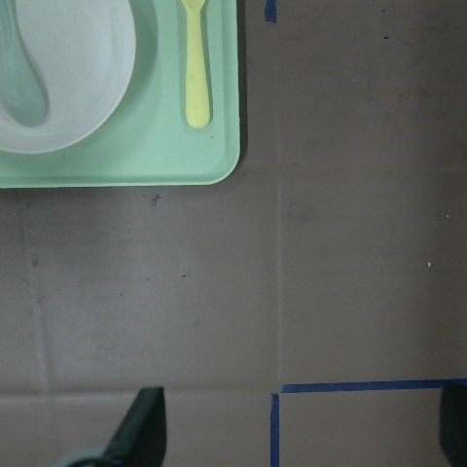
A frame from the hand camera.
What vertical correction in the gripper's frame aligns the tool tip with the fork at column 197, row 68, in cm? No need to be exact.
18 up
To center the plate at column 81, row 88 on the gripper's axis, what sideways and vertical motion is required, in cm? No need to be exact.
19 left, 17 up
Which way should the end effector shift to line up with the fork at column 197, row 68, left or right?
left
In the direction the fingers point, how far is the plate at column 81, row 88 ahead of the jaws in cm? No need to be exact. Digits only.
28
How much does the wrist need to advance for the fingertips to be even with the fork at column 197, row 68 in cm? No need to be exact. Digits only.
28
